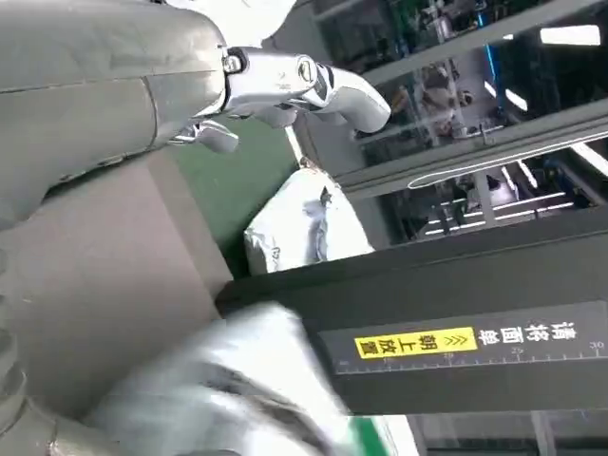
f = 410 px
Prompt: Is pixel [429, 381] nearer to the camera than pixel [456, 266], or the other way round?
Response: Pixel [456, 266], by the look of it.

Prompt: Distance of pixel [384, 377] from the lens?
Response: I'd say 12.0 inches.

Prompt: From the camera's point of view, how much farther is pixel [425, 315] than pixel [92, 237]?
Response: Around 1.6 inches, I think.

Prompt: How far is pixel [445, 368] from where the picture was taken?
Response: Looks like 11.2 inches.

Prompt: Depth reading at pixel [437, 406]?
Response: It's 11.9 inches away.

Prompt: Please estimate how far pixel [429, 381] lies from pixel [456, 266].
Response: Close to 3.8 inches.

